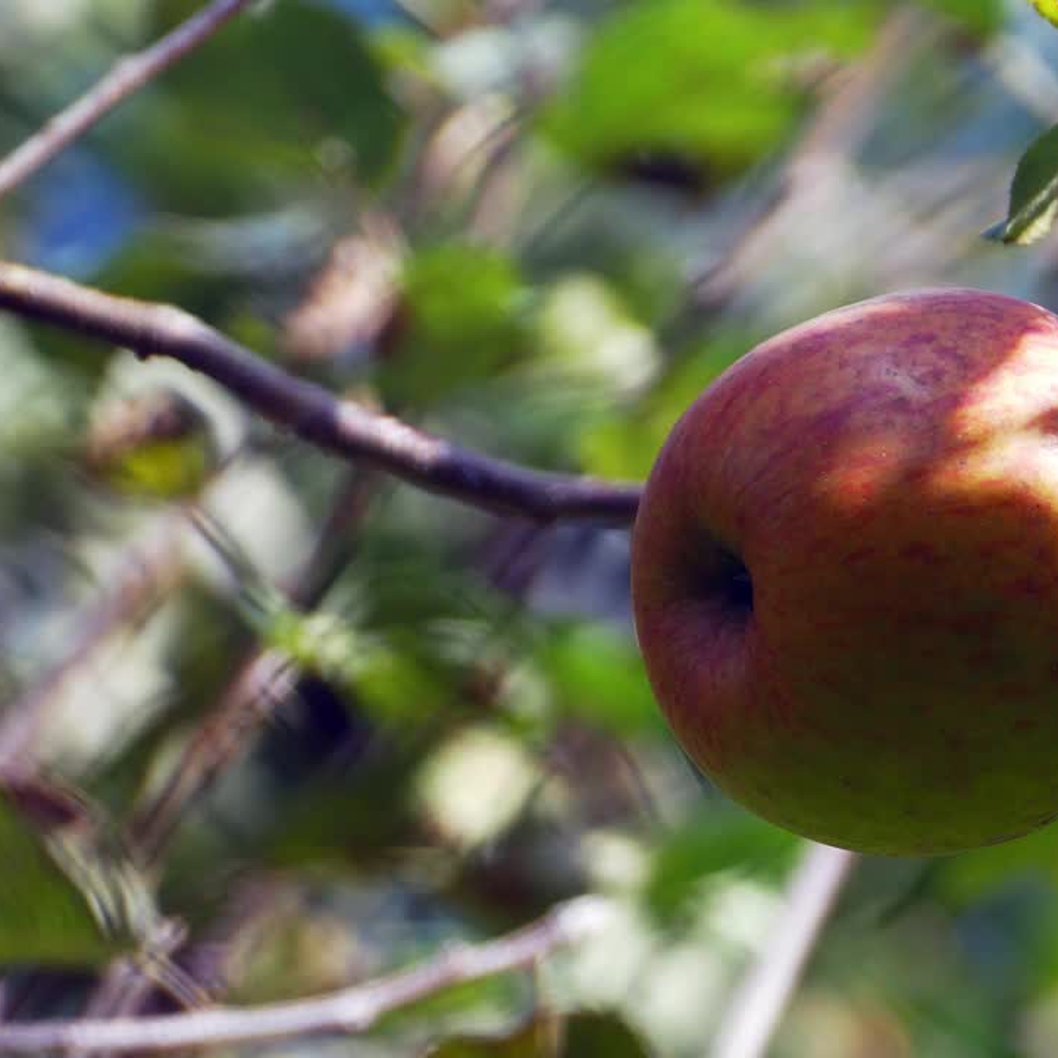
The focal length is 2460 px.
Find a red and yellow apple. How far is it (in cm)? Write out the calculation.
Location: (904, 573)
Endpoints: (864, 850), (954, 290)
Size in pixels = √((954 - 864)² + (850 - 290)²) = 567 px
Physical size ≈ 7.1 cm
Depth = focal length × physical size / size in pixels = 2460 × 7.1 / 567 = 30.8 cm
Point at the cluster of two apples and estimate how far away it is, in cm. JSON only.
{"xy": [1046, 607], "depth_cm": 30.3}
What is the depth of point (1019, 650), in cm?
30.2
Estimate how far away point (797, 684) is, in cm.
30.5
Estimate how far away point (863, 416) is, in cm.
31.1
